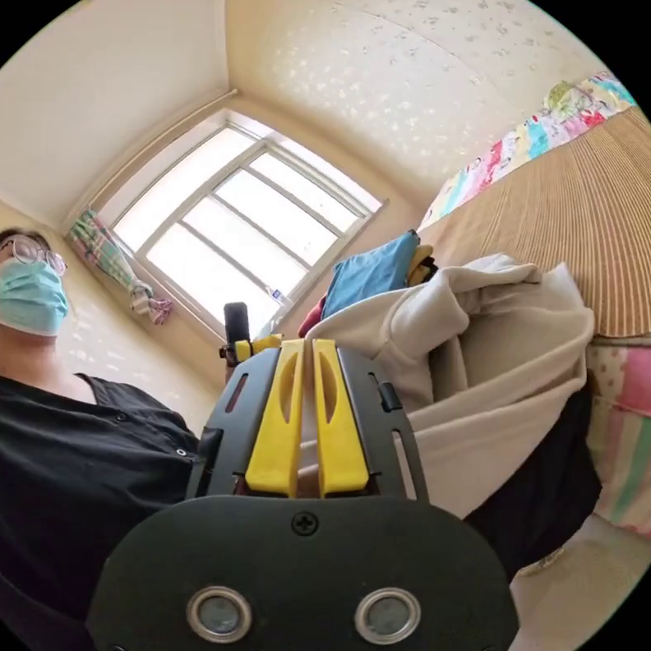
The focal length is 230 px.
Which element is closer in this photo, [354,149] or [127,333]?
[127,333]

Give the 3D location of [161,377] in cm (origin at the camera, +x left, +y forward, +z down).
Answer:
(92.3, 106.6, 27.8)

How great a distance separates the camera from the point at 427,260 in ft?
2.057

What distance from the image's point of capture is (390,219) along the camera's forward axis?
191.4cm

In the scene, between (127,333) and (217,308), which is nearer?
(127,333)

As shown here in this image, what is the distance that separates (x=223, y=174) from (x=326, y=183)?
102.1 centimetres

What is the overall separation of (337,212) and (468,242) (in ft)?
5.588

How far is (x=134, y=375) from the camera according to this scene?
0.852 metres

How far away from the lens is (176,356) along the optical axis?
4.853 ft

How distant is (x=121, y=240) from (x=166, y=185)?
2.378 ft

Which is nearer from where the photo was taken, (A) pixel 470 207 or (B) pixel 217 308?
(A) pixel 470 207

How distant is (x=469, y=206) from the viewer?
0.822 m

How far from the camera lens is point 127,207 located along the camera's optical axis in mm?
1666

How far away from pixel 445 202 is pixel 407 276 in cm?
109.5

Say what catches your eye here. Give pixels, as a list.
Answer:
- shirt (486,403)

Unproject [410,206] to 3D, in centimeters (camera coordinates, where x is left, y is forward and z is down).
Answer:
(-81.1, 196.5, -112.3)

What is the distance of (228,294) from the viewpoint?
70.10 inches

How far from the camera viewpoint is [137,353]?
1053 mm
